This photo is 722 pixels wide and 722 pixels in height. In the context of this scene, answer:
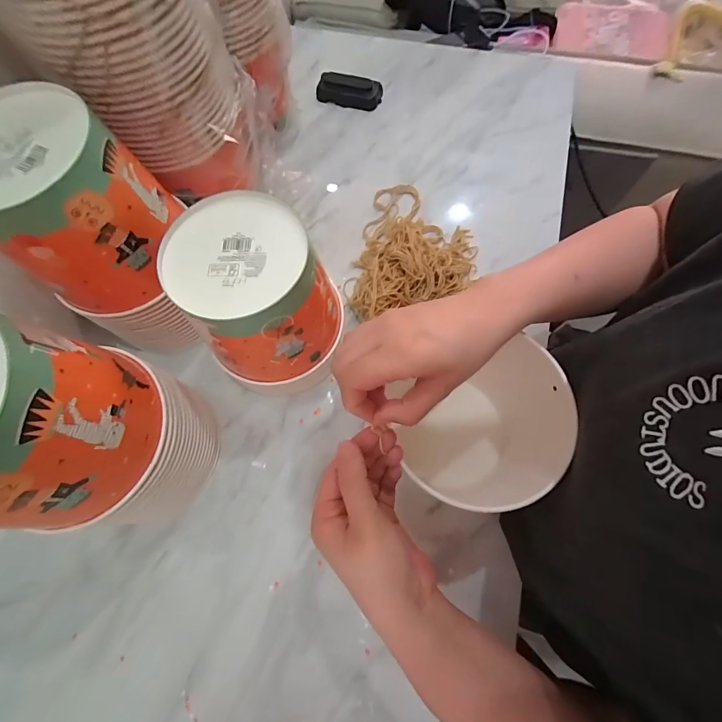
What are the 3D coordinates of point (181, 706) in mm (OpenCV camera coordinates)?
(-176, 339, 362)

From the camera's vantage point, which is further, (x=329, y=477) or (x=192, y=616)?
(x=192, y=616)

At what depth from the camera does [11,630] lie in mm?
391

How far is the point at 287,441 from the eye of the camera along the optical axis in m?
0.441

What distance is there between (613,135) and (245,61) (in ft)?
2.184

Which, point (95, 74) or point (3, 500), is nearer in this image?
point (3, 500)

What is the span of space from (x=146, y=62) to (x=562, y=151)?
565 millimetres

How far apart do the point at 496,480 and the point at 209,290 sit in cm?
34.9

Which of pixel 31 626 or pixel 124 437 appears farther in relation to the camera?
pixel 31 626

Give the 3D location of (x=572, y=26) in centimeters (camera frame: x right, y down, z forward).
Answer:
(48.7, -76.9, 84.7)

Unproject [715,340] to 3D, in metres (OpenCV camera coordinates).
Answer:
(0.190, -0.011, 0.197)

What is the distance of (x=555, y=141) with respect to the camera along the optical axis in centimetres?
58.4

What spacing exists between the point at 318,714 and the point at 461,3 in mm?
1191

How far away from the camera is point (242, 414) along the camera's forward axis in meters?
0.458

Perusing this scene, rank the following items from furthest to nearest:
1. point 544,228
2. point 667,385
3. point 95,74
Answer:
point 544,228, point 95,74, point 667,385

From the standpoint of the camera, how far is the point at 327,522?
26.3 cm

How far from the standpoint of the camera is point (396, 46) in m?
0.653

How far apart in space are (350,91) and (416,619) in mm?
717

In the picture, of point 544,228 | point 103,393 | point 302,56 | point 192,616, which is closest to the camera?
point 103,393

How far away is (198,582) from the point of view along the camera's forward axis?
39.6 centimetres

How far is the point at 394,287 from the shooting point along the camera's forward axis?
441 millimetres

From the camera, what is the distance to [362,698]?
35.7cm

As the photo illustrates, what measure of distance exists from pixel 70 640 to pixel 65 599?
0.040 metres
